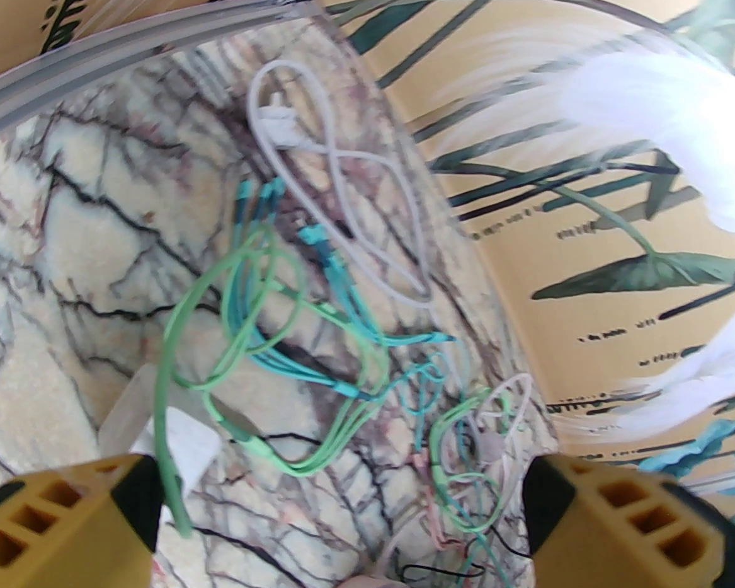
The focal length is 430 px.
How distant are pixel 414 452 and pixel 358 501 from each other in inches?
3.20

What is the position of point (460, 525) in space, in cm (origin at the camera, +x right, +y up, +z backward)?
(10.3, -25.2, -39.6)

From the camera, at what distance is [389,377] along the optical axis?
0.353 m

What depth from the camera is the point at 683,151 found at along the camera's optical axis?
0.359m

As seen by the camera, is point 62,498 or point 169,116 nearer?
point 62,498

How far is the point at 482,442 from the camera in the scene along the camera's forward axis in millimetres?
430

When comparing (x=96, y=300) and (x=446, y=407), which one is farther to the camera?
(x=446, y=407)

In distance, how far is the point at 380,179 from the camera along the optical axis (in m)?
0.398

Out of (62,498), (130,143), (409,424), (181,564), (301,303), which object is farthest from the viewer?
(409,424)

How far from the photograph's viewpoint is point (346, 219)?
34.6 cm

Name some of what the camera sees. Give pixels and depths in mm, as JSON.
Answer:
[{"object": "white charger", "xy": [181, 447], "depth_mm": 145}]

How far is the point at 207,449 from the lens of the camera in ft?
0.502

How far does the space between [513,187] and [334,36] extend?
281 mm

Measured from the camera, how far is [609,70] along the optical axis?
349 millimetres

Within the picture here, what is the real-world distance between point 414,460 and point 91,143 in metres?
0.350

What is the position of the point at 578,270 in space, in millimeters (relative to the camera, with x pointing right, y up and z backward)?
(291, 29, -524)

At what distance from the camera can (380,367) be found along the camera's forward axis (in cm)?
34.5

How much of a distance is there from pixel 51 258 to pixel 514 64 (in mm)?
464
